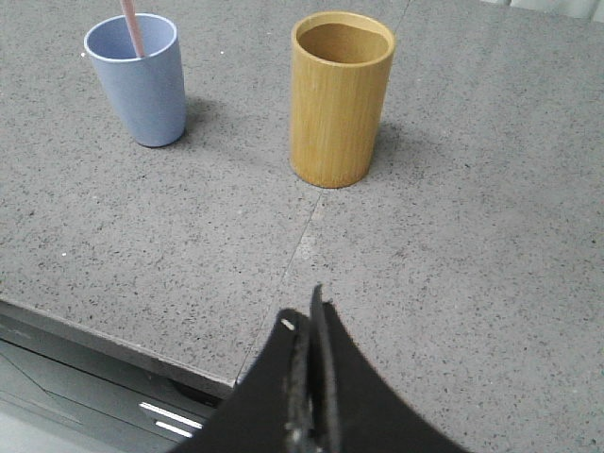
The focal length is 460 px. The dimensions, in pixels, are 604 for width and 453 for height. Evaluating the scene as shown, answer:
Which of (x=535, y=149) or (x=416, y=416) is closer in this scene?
(x=416, y=416)

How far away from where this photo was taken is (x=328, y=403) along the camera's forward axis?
0.074 metres

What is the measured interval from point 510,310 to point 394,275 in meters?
0.090

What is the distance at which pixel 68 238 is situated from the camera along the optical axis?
395 millimetres

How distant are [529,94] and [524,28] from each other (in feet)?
0.515

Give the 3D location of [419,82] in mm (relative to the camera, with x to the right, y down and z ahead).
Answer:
(143, -158, 553)

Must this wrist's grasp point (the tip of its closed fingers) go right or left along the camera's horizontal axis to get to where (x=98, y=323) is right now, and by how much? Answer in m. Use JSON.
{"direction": "left", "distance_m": 0.150}

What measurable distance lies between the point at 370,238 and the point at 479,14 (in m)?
0.445

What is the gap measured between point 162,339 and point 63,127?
0.905ft

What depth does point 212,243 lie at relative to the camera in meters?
0.394

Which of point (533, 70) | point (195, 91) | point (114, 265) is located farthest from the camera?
point (533, 70)

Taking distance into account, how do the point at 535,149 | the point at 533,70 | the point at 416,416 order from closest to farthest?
the point at 416,416 → the point at 535,149 → the point at 533,70

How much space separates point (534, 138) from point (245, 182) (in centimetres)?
30.6

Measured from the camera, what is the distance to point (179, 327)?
0.344 metres

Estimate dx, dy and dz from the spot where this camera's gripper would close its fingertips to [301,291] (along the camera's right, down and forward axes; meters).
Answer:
(-0.001, 0.028, 0.249)

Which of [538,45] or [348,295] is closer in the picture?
[348,295]

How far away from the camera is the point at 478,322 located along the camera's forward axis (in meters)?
0.352

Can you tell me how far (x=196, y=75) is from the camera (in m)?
0.551

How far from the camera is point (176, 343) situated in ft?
1.102

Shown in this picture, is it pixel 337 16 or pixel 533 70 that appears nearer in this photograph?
pixel 337 16

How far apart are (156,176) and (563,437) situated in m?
0.382

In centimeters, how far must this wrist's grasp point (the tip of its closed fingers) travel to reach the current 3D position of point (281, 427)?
5.0

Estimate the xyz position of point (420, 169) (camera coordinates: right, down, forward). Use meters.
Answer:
(0.119, -0.045, 0.457)

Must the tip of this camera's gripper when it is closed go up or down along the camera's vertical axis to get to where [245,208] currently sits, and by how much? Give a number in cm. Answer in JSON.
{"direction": "up", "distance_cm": 3.9}

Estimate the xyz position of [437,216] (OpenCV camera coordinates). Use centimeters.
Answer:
(12.5, 0.1, 41.9)

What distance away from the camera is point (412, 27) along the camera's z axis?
63.5 cm

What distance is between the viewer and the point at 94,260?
0.381 metres
